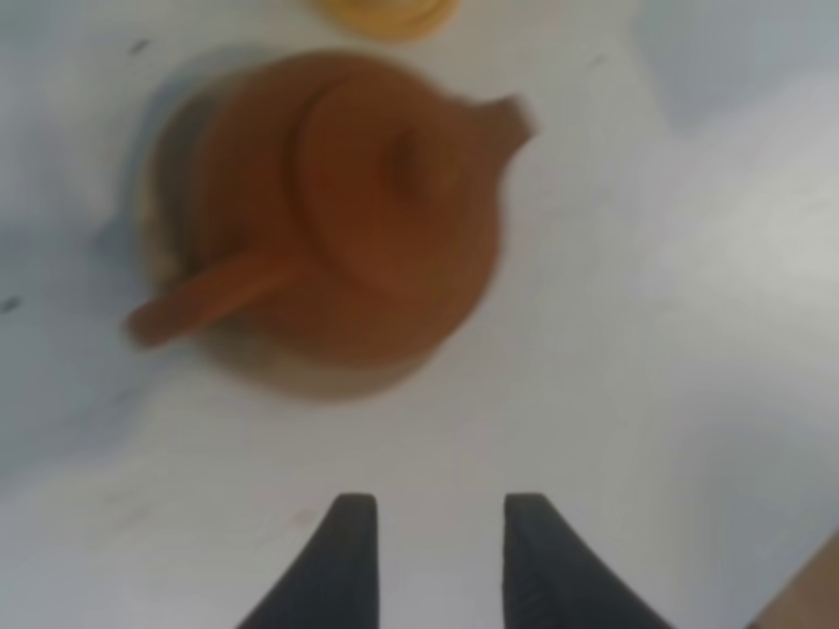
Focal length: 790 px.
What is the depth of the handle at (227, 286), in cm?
19.4
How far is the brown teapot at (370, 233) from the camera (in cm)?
20.8
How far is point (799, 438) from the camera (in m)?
0.38
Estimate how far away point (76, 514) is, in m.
0.22
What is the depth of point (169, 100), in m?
0.24
